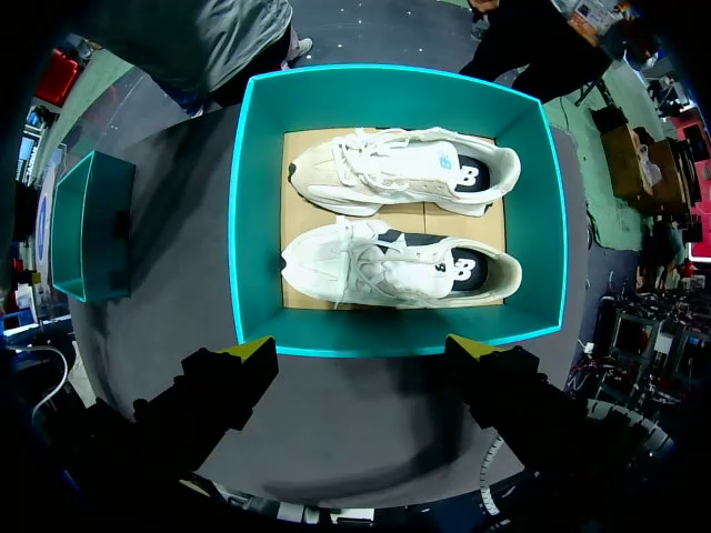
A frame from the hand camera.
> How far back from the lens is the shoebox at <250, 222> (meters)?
About 0.228 meters from the camera.
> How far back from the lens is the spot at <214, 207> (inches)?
I'd say 13.1 inches.
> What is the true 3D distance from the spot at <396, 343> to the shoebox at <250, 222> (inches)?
Roughly 7.6 inches.
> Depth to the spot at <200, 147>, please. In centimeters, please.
The depth is 32.9 centimeters.
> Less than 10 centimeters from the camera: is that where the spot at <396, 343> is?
Nope.
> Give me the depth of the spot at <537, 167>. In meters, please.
Approximately 0.236 meters.
